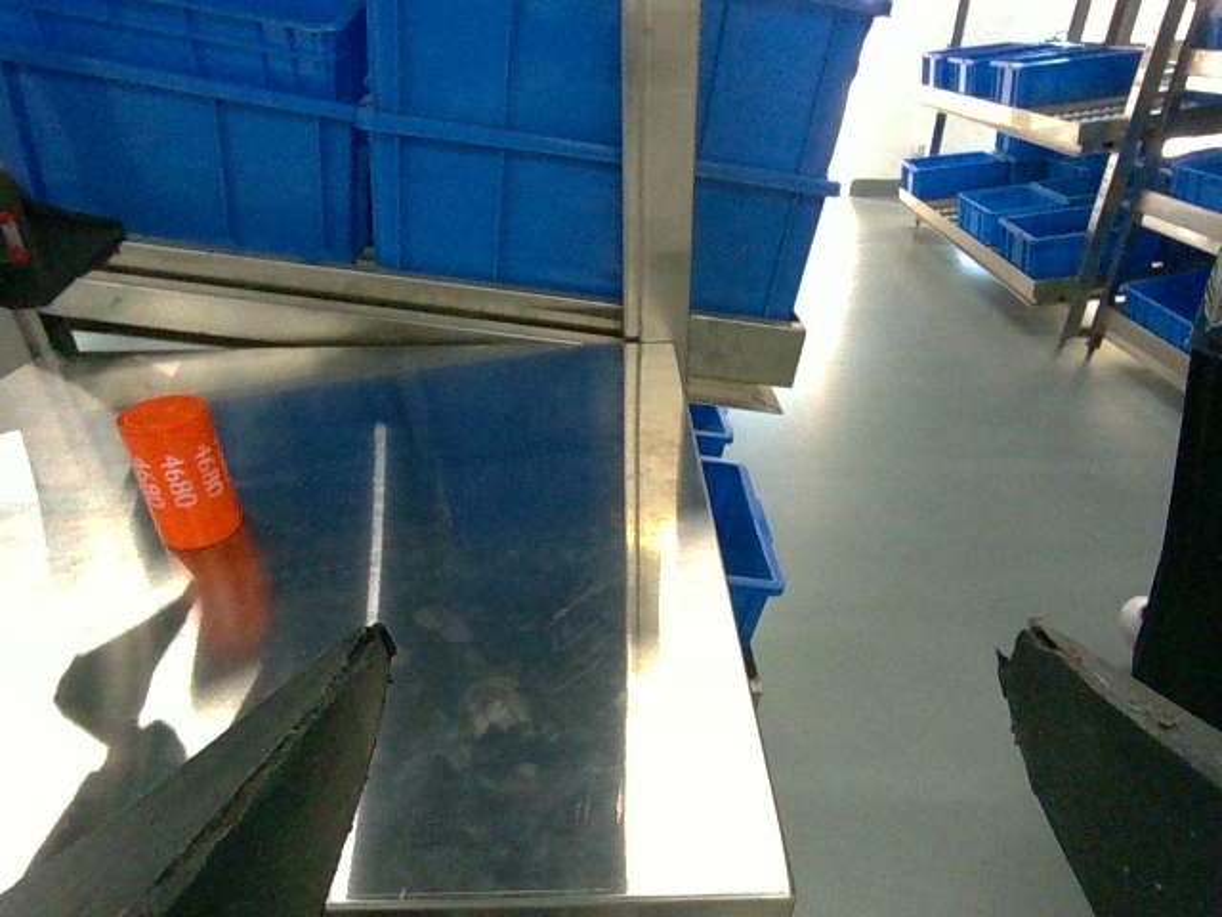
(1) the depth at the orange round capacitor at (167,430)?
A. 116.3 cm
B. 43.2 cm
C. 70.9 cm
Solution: B
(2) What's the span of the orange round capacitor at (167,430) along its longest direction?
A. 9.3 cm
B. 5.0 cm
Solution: A
